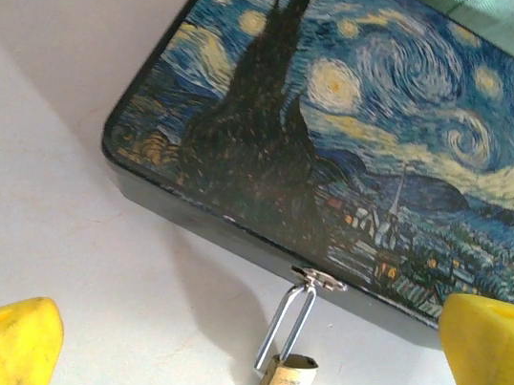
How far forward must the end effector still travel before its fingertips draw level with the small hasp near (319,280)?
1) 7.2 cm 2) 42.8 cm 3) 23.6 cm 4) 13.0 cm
1
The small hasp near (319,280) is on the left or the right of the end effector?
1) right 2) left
1
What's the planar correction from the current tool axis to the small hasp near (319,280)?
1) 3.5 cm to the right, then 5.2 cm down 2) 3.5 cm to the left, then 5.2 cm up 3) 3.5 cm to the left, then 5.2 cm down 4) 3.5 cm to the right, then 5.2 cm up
1
